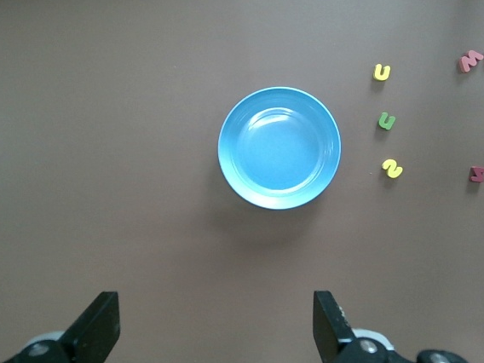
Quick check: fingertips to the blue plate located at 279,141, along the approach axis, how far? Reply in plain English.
Ignoring sideways offset, the blue plate located at 279,141 is ahead of the fingertips along the approach axis by 39.3 centimeters.
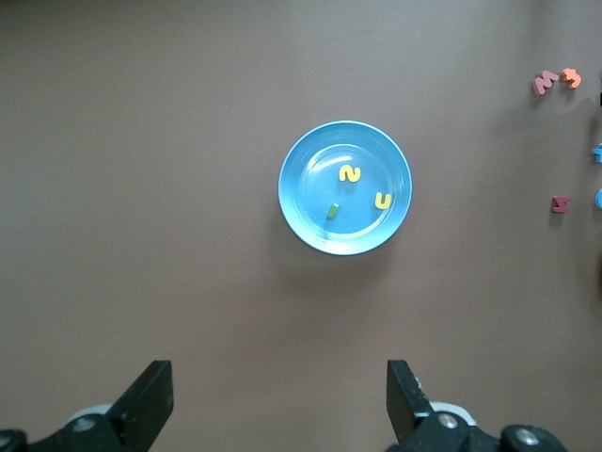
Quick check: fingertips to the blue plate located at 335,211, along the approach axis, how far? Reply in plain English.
Ignoring sideways offset, the blue plate located at 335,211 is ahead of the fingertips along the approach axis by 39.7 centimeters.
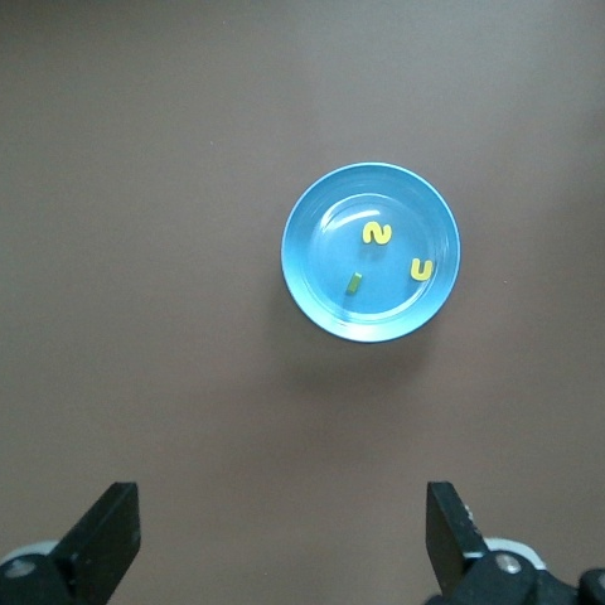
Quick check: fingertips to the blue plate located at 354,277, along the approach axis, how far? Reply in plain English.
Ignoring sideways offset, the blue plate located at 354,277 is ahead of the fingertips along the approach axis by 39.8 centimeters.
